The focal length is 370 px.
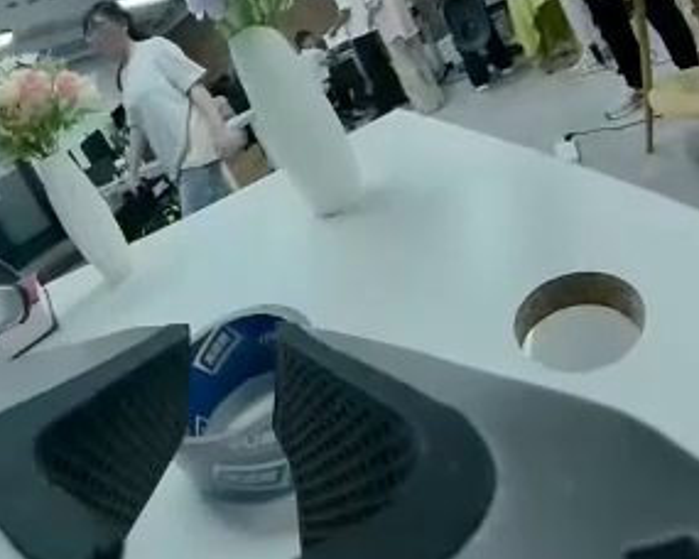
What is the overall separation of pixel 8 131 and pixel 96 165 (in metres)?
3.450

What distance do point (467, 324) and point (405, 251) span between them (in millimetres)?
91

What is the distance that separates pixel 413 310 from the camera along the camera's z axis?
0.235 m

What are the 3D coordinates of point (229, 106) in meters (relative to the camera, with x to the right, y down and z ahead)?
(-1.005, -1.478, 2.862)

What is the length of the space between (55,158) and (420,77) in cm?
300.1

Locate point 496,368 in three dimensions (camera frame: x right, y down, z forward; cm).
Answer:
(6.7, 4.2, 18.1)

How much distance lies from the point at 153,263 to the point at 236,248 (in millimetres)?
169

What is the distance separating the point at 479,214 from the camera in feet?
0.923

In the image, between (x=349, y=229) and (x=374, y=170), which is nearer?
(x=349, y=229)

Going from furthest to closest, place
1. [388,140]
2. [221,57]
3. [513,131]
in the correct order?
[221,57] → [513,131] → [388,140]

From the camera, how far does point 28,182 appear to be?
350.3 cm

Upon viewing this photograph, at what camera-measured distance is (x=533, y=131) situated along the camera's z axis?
198.0 cm

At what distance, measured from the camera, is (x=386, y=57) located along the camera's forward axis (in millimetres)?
3396

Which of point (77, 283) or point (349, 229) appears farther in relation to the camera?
point (77, 283)

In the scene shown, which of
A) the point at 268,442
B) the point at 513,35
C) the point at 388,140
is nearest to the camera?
the point at 268,442

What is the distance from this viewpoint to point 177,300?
1.199ft

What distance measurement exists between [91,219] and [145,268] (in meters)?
0.108

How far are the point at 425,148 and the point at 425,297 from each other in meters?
0.247

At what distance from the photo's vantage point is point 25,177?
136.27 inches

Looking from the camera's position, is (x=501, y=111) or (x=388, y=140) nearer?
(x=388, y=140)

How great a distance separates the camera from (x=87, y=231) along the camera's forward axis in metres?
0.444

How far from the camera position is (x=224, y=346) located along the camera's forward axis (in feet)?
0.685

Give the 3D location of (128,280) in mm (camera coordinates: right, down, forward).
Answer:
(-301, 18, 468)
